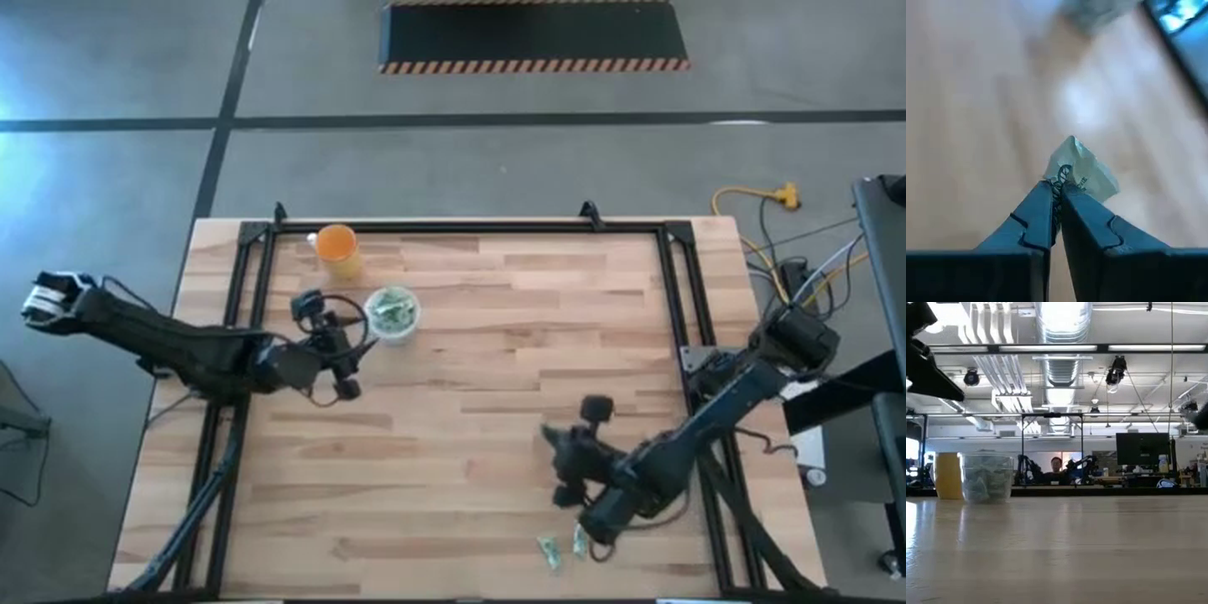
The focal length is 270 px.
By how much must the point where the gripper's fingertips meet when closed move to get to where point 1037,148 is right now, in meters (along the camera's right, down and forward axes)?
(-0.019, -0.021, 0.131)

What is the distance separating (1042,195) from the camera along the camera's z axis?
0.092 m

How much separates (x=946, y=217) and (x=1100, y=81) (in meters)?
0.256

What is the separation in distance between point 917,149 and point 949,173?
0.090 feet

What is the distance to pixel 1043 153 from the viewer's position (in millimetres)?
241

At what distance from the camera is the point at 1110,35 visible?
0.431 metres

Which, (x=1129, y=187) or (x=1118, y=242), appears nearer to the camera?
(x=1118, y=242)

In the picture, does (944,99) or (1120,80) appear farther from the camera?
(1120,80)

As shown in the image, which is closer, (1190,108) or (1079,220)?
(1079,220)

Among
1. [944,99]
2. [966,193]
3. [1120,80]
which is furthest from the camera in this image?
[1120,80]

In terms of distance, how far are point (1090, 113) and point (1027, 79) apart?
0.269 ft

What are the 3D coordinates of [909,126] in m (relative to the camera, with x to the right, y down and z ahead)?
(-0.103, -0.017, 0.183)

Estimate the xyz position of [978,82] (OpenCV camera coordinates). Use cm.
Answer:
(-6.9, -6.0, 23.6)

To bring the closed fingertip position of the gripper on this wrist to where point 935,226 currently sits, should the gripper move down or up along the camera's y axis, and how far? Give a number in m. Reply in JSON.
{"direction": "down", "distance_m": 0.029}

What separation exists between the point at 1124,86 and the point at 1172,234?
198 mm

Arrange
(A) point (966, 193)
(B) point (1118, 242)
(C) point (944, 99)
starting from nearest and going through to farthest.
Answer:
(B) point (1118, 242) → (A) point (966, 193) → (C) point (944, 99)

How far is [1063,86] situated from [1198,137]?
0.252 meters

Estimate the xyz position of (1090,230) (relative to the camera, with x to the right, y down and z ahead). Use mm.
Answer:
(9, 20, 71)

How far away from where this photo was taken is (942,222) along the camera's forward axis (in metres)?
0.167

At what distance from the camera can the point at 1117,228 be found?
0.071 metres

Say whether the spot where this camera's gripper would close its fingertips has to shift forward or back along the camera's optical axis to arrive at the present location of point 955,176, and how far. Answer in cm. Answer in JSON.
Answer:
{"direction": "forward", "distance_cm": 7.6}

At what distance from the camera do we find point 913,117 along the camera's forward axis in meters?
0.188

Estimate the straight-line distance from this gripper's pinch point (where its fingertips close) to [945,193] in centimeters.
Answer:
10.2

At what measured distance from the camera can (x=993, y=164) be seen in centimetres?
20.7

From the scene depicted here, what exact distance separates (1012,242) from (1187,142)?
0.398 m

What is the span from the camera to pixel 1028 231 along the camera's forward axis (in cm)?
6.6

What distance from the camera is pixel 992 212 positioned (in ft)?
0.620
